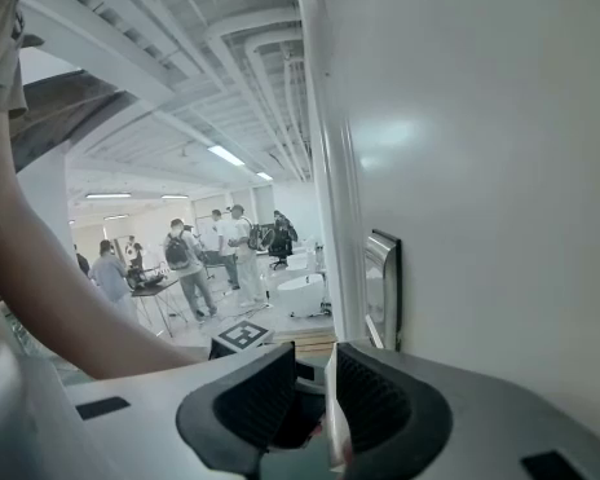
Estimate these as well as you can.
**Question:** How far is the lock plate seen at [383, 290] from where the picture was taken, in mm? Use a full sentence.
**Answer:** In camera coordinates, the lock plate seen at [383, 290] has a depth of 153 mm.

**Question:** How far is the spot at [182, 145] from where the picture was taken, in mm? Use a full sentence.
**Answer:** In camera coordinates, the spot at [182, 145] has a depth of 2607 mm.

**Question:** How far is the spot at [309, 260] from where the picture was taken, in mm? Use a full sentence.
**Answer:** In camera coordinates, the spot at [309, 260] has a depth of 3695 mm.

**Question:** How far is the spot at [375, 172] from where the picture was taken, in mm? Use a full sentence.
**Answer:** In camera coordinates, the spot at [375, 172] has a depth of 168 mm.

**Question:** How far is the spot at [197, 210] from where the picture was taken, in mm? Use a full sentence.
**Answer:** In camera coordinates, the spot at [197, 210] has a depth of 4111 mm.

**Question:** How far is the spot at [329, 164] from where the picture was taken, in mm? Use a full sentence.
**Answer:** In camera coordinates, the spot at [329, 164] has a depth of 317 mm.

